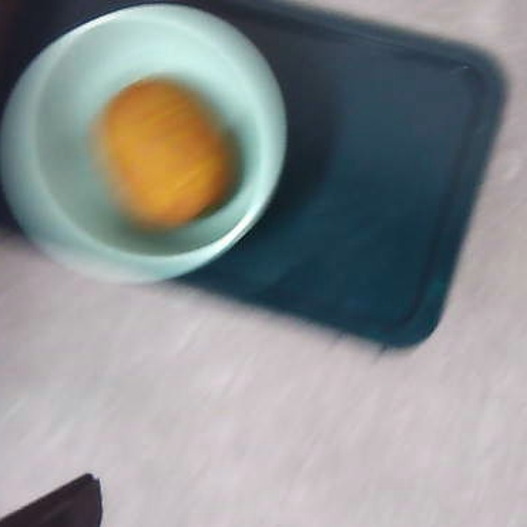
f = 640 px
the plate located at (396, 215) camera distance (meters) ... 0.338
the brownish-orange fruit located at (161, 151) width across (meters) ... 0.062
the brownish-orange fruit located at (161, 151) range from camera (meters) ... 0.305
